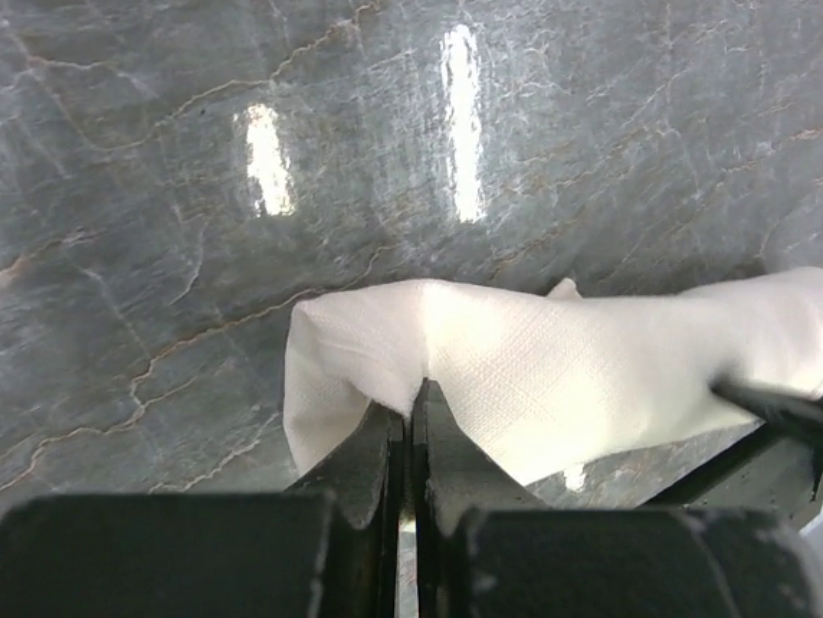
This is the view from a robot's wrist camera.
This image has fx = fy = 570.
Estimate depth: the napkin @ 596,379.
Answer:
0.166 meters
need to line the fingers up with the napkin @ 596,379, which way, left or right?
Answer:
right
